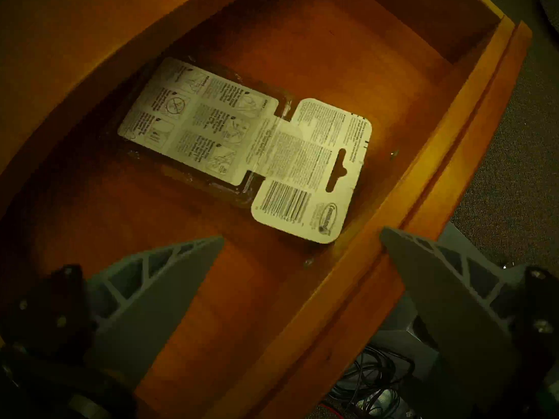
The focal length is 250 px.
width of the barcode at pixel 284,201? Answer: Roughly 0.027 m.
